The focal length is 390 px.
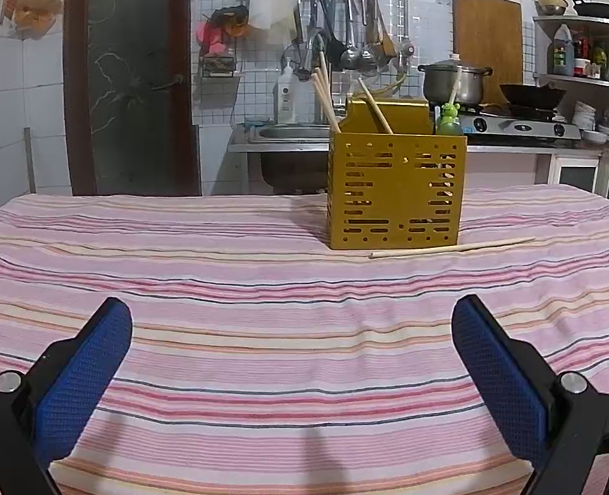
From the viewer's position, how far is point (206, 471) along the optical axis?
0.172m

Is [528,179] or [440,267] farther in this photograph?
[528,179]

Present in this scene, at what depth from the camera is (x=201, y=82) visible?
1532mm

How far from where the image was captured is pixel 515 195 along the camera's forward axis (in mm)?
590

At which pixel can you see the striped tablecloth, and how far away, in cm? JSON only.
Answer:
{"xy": [227, 358], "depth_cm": 25.9}

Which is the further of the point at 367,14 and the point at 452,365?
the point at 367,14

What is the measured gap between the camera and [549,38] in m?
1.600

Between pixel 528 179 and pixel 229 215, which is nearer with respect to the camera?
pixel 229 215

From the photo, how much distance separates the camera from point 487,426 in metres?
0.195

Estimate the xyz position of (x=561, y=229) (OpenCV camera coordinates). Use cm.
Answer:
(36.1, -1.2, 46.5)

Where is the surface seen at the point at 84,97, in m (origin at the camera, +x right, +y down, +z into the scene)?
(-1.016, -0.662, 1.491)

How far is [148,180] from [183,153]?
8.77 inches

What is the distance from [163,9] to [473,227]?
5.211ft

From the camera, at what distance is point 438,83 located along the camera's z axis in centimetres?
131.1

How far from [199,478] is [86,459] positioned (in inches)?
2.47

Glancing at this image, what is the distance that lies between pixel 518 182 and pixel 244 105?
118.9 cm

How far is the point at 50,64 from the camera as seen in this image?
1389 millimetres

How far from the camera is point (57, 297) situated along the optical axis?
0.981 feet
